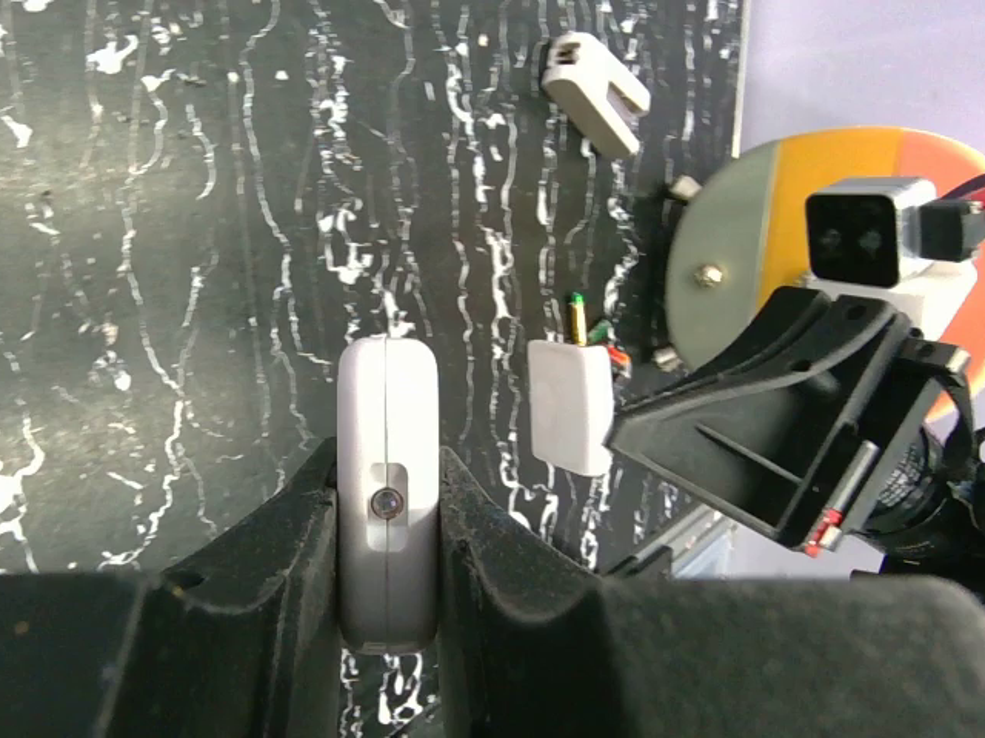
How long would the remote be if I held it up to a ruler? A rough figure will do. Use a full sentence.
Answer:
The estimate for the length of the remote is 5 cm.
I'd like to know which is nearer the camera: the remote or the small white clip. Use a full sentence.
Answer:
Weighing the remote against the small white clip for camera distance, the nearer is the remote.
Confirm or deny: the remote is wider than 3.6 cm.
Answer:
no
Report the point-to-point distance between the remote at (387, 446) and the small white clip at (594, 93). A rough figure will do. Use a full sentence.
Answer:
Measured point to point, the remote and the small white clip are 42 cm apart.
